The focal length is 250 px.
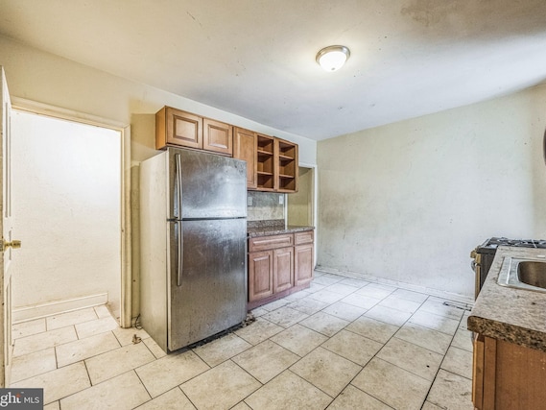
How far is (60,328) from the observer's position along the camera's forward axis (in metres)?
2.57

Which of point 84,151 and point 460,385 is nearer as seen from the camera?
point 460,385

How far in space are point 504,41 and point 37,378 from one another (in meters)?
4.15

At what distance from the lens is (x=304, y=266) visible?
11.7 feet

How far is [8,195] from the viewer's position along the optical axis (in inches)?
66.6

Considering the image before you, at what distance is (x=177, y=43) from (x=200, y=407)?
8.26 feet

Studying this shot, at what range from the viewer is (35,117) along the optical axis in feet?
9.31

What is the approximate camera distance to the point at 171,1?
1.59 m

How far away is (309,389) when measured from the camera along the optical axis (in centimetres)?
168

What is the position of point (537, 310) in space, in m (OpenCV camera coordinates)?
(0.75, 0.30, 0.68)

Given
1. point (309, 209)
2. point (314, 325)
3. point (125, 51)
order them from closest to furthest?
point (125, 51) → point (314, 325) → point (309, 209)

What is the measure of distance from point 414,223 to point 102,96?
3.91 metres

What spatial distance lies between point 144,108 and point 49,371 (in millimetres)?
2318

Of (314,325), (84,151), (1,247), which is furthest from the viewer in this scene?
(84,151)

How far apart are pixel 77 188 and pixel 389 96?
3788 mm

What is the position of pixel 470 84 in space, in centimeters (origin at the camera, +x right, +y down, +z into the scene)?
(201, -123, 250)

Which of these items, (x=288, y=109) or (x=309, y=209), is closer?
(x=288, y=109)

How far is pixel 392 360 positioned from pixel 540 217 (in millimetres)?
2273

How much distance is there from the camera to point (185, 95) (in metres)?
2.90

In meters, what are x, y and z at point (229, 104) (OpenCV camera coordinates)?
(-0.52, -1.23, 3.12)

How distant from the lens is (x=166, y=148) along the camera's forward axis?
2.65m

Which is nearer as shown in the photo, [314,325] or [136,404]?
[136,404]

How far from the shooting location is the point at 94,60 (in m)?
2.25
